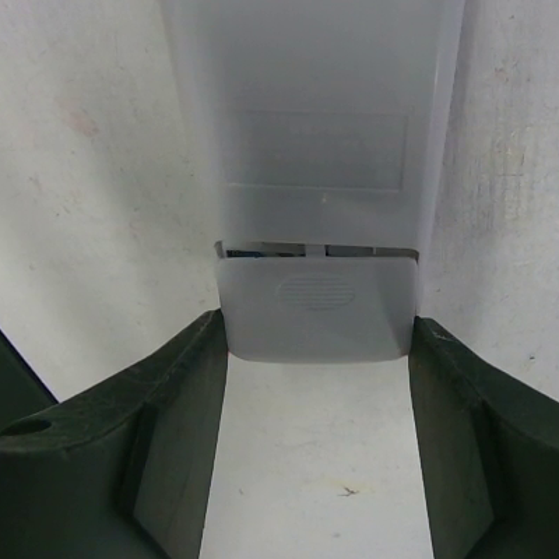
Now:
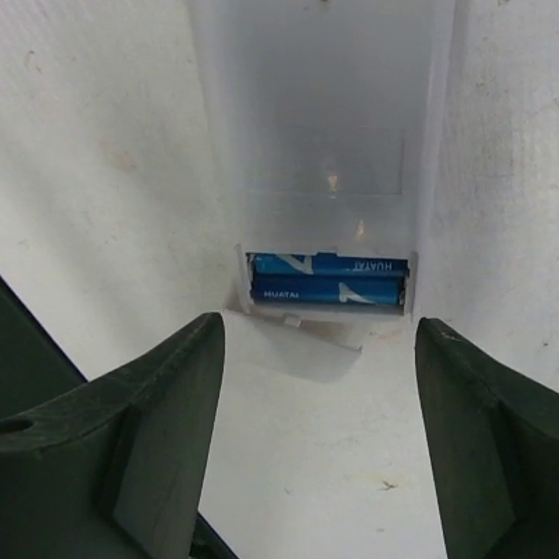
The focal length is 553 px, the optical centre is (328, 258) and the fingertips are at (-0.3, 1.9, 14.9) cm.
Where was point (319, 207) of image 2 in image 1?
[307, 201]
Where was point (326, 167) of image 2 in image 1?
[316, 157]
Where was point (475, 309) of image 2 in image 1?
[463, 316]
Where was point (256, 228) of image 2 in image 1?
[237, 223]
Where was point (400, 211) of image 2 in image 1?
[398, 206]
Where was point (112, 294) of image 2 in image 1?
[62, 272]
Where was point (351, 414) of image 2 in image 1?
[317, 417]
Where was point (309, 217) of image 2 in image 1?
[296, 212]
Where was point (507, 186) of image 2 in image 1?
[515, 187]
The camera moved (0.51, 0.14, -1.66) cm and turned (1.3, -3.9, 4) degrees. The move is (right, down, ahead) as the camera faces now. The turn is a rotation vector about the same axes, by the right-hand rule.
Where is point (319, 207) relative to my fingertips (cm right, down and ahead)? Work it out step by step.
Match in image 1: (307, 201)
Lens distortion: small
With the camera's turn undone = (307, 201) rotated by (-1.3, 3.9, -4) degrees = (341, 214)
Parallax in x = 341 - 319 = 22 px
Pixels from centre = 341 - 328 = 13 px
Depth = (focal length * move right - pixels from centre * move ahead) / parallax = (553 * 0.51 - 13 * (-1.66)) / 22 = (282.03 - (-21.58)) / 22 = 303.61 / 22 = 13.8 cm
Right of the camera = (x - centre x) * depth / focal length = (319 - 328) * 13.8 / 553 = -0.2 cm
Down from the camera = (y - centre y) * depth / focal length = (207 - 258) * 13.8 / 553 = -1.3 cm
Offset = (right, down, depth) - fingertips = (-0.2, -1.3, 13.8) - (-0.3, 1.9, 14.9) = (0.1, -3.2, -1.1) cm
Would the fingertips close on that exact spot? no
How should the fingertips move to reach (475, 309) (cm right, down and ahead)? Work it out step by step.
Match in image 1: (463, 316)
Lens distortion: small
With the camera's turn undone = (463, 316) rotated by (-1.3, 3.9, -4) degrees = (508, 319)
Parallax in x = 508 - 475 = 33 px
Pixels from centre = 508 - 328 = 180 px
Depth = (focal length * move right - pixels from centre * move ahead) / parallax = (553 * 0.51 - 180 * (-1.66)) / 33 = (282.03 - (-298.8)) / 33 = 580.83 / 33 = 17.6 cm
Right of the camera = (x - centre x) * depth / focal length = (475 - 328) * 17.6 / 553 = 4.7 cm
Down from the camera = (y - centre y) * depth / focal length = (309 - 258) * 17.6 / 553 = 1.6 cm
Offset = (right, down, depth) - fingertips = (4.7, 1.6, 17.6) - (-0.3, 1.9, 14.9) = (5.0, -0.3, 2.7) cm
Would the fingertips close on that exact spot? no
